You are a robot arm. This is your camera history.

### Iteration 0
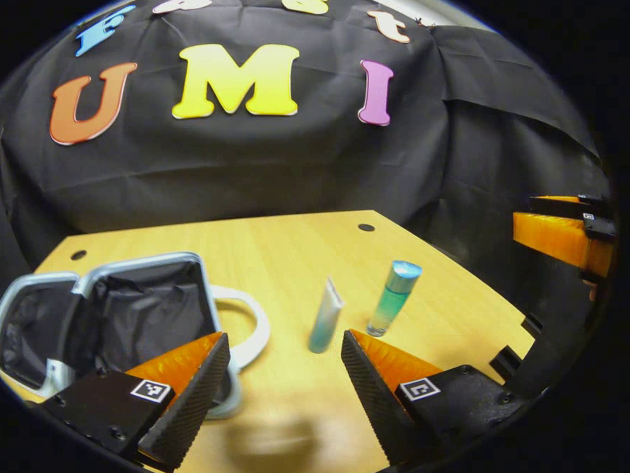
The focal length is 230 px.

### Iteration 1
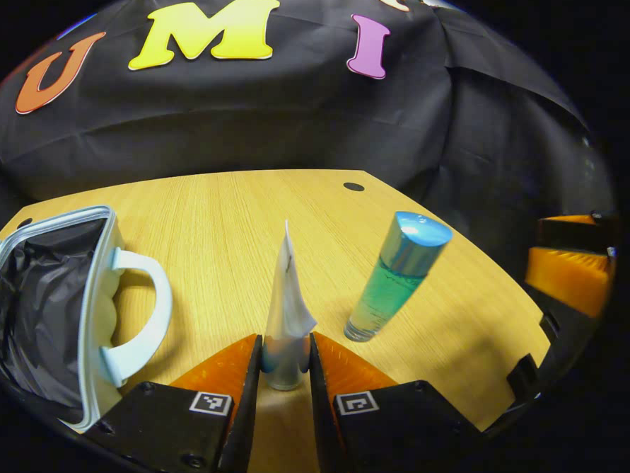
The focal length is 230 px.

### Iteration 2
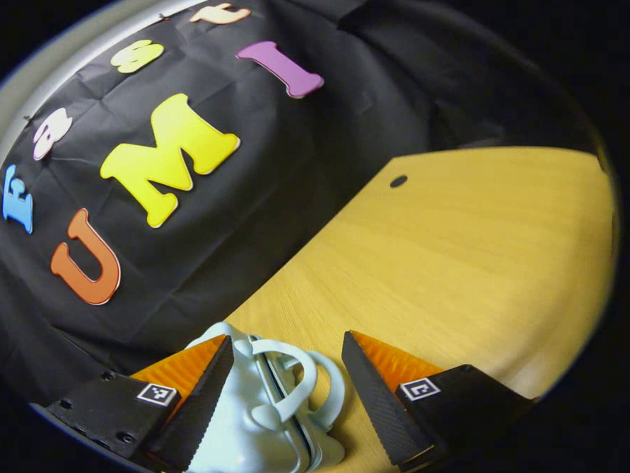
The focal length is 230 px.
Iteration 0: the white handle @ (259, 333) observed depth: 24.8cm
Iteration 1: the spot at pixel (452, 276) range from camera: 29.8cm
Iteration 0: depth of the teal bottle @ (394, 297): 25.4cm
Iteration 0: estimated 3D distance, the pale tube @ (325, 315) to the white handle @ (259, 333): 8.8cm
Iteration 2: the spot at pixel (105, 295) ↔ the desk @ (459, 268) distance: 87.7cm
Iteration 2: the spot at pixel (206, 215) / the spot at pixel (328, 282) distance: 35.3cm
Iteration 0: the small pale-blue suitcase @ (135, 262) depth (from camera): 28.2cm
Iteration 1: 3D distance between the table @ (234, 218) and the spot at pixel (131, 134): 38.2cm
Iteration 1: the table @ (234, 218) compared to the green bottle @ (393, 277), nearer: the green bottle
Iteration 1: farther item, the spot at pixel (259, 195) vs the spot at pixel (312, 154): the spot at pixel (312, 154)
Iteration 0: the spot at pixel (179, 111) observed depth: 43.0cm
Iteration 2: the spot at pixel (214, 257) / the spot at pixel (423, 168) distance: 60.3cm
